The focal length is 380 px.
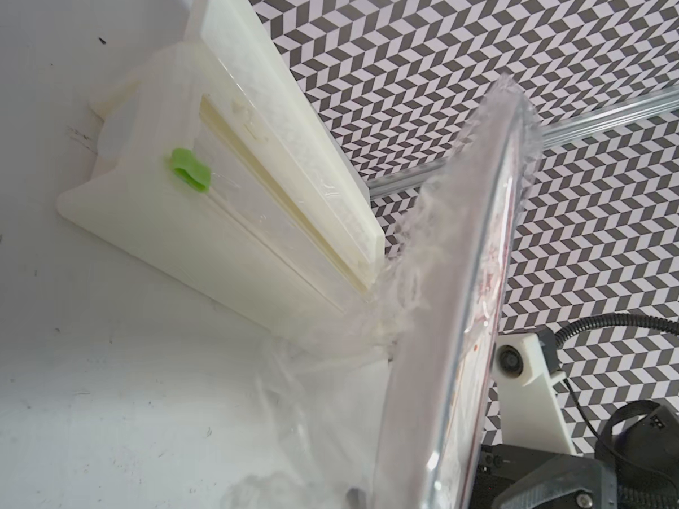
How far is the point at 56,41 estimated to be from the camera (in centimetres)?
25.0

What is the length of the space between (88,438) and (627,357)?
2.720 ft

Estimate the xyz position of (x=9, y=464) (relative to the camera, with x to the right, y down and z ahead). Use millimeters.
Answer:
(-154, 92, 174)

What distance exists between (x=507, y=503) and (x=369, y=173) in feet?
2.433

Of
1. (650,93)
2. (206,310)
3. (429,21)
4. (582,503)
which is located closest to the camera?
(582,503)

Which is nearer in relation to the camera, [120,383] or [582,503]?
[582,503]

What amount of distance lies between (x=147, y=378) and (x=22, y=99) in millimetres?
174

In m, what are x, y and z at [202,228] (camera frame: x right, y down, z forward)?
(-0.082, -0.014, 0.230)

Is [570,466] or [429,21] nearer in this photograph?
[570,466]

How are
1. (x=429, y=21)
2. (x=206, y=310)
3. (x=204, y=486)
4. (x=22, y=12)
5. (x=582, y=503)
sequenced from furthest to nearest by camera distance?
(x=429, y=21), (x=206, y=310), (x=204, y=486), (x=22, y=12), (x=582, y=503)

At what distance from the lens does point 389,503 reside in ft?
0.245

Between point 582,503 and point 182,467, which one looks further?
point 182,467

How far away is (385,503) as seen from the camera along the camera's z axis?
7.5cm

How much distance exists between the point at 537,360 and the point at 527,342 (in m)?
0.013

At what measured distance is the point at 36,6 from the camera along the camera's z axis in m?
0.242

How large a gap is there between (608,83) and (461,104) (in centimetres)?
27.2

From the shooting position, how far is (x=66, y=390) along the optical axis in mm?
206

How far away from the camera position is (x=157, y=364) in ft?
0.878

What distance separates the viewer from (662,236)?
70.8 cm

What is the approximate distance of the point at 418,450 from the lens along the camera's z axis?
7.7 cm

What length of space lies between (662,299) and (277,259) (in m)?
0.754

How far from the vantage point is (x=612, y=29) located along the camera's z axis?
61.4cm

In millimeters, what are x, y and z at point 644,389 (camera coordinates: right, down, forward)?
(545, 227, 668)
